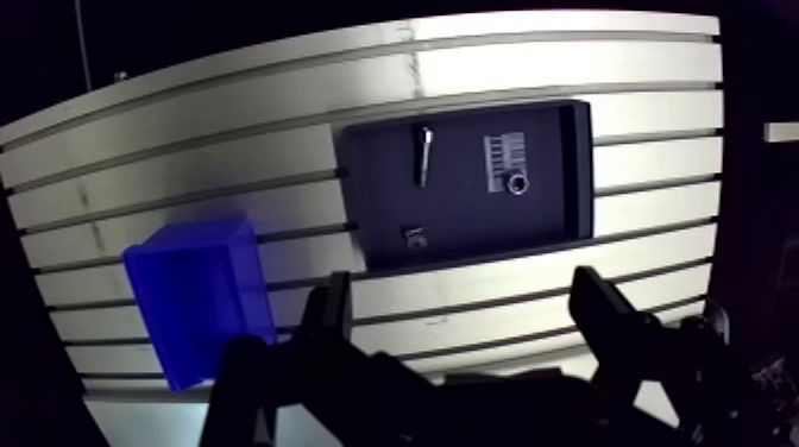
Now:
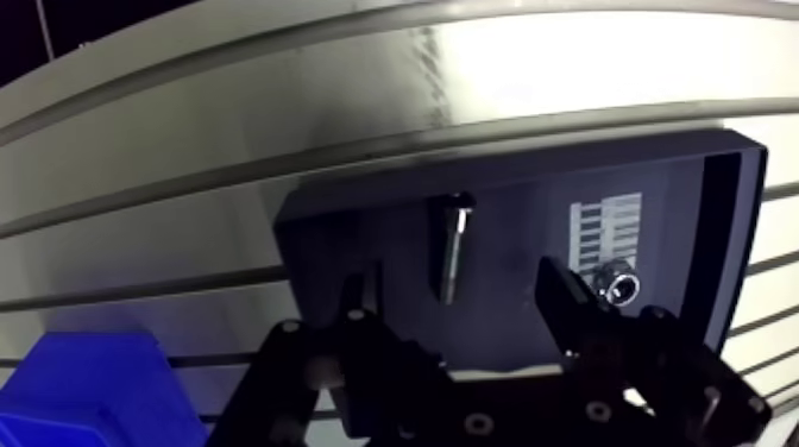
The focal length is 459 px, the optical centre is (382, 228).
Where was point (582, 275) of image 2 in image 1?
[495, 177]
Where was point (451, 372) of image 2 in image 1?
[426, 239]
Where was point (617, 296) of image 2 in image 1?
[516, 187]
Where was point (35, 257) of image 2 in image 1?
[174, 168]
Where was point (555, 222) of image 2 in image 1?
[476, 146]
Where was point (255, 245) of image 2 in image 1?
[322, 156]
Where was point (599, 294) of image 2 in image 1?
[506, 187]
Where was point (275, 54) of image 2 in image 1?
[343, 60]
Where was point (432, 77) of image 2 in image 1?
[415, 75]
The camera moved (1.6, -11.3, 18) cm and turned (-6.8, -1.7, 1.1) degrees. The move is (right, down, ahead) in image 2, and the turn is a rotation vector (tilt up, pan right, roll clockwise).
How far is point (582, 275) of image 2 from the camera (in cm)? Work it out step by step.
Match in image 1: (495, 177)
Lens distortion: too large to triangulate
Depth ≈ 19.8 cm
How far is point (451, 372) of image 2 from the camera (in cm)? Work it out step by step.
Match in image 1: (426, 239)
Lens distortion: small
Corrected for the turn = (426, 239) rotated by (6.8, 1.7, -1.1) degrees = (440, 183)
Shift in y = 183 - 372 = -189 px
Pixels from centre = 183 - 228 = -45 px
Depth = (focal length × move down - pixels from centre × move ahead) / shift = (459 × (-11.3) - (-45) × 18) / (-189) = (-5186.7 - (-810)) / (-189) = -4376.7 / (-189) = 23.2 cm
